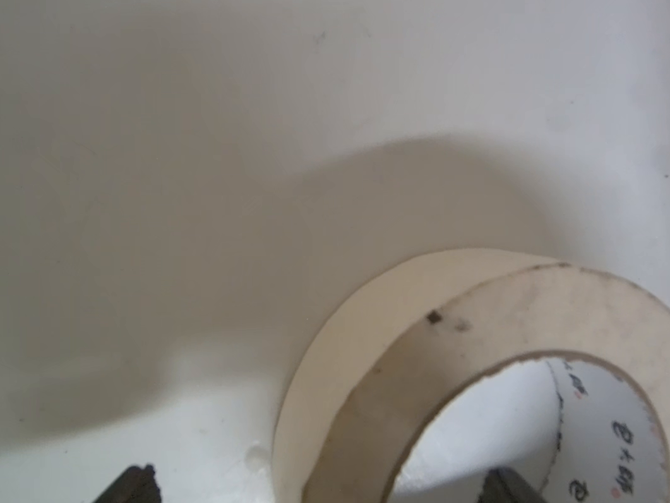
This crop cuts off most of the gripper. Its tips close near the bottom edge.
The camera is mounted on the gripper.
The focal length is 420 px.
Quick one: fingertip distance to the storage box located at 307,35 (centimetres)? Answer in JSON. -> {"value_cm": 10.1}
